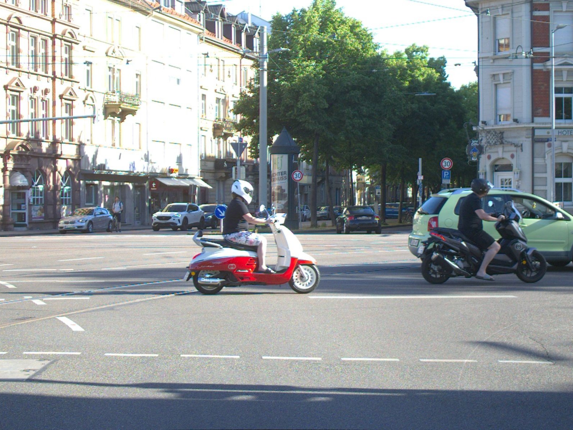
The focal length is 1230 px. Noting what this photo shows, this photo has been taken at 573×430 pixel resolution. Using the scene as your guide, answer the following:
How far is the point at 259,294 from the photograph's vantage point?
1738 centimetres

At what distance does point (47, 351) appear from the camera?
1109 cm

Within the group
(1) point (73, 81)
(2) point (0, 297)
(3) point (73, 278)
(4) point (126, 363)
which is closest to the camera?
(4) point (126, 363)

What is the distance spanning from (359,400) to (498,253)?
11038mm

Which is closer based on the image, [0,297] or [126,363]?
[126,363]

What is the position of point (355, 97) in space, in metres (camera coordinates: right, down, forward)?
(3.83, -6.52, 68.61)

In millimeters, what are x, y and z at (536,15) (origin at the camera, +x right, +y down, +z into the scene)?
(11711, -9268, 57637)

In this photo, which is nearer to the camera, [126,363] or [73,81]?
[126,363]

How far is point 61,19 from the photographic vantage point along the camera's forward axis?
72682 millimetres

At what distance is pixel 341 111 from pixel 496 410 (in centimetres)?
6328

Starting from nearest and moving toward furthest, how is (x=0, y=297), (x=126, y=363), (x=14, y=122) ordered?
(x=126, y=363) → (x=0, y=297) → (x=14, y=122)

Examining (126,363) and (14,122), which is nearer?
(126,363)

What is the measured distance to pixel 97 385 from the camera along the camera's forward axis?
9197mm

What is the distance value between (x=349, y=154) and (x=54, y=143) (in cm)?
1816

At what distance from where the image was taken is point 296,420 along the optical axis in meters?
8.05

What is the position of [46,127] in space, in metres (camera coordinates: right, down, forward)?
(-14.01, -5.07, 71.36)

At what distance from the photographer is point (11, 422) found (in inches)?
308

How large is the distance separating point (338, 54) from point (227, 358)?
191 ft

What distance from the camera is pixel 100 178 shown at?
3056 inches

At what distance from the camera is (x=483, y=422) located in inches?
323

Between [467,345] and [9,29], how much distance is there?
58.3 metres

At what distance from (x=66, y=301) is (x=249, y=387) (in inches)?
283

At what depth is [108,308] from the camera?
1511cm
